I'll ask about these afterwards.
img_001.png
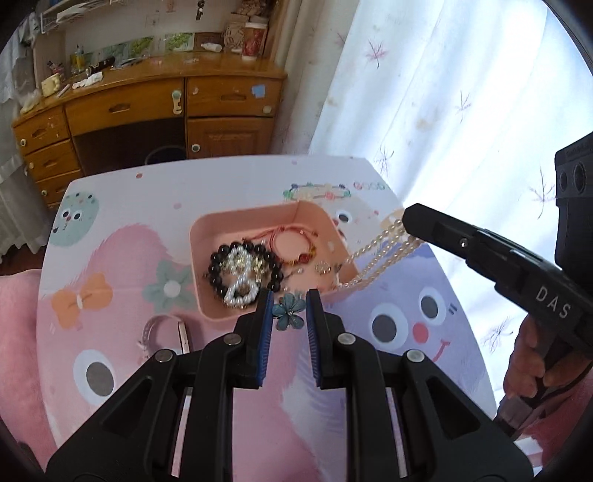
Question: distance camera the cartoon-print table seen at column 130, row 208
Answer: Maybe 28.7 centimeters.

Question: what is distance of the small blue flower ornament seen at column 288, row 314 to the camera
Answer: The small blue flower ornament seen at column 288, row 314 sits about 12.8 centimeters away.

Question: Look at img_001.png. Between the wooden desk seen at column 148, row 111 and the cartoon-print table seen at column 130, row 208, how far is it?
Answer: My estimate is 54.7 centimeters.

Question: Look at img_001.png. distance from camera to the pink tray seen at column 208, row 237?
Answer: Close to 28.3 centimeters.

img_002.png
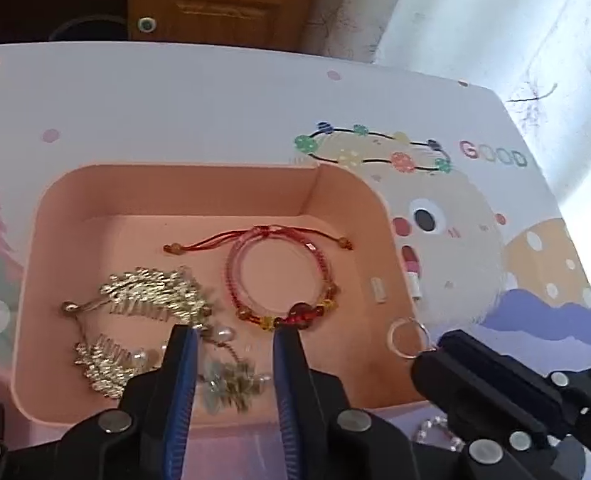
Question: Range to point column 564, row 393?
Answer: Around 12.5 centimeters.

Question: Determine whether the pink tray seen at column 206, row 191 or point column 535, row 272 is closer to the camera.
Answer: It looks like the pink tray seen at column 206, row 191 is nearer.

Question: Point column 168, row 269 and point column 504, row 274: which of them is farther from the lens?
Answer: Point column 504, row 274, I'd say.

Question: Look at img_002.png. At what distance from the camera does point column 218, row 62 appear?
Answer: About 33.4 centimeters.

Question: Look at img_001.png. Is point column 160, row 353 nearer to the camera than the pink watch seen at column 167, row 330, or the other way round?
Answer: Point column 160, row 353, by the look of it.

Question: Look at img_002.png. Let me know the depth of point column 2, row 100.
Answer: The camera is 26.0 centimeters from point column 2, row 100.

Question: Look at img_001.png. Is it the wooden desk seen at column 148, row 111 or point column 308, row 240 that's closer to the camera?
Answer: Point column 308, row 240 is the nearer one.

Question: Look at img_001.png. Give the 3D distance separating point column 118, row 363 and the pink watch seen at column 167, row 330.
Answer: It comes to 7.8 centimeters.

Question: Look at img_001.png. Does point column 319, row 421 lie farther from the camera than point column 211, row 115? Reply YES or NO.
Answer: NO.

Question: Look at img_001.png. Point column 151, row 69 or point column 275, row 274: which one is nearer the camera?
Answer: The closer one is point column 275, row 274.

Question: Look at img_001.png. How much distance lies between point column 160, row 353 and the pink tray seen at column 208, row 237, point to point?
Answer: Around 23.0 centimeters, point to point.

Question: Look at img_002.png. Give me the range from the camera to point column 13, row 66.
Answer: Roughly 28.0 centimeters from the viewpoint.

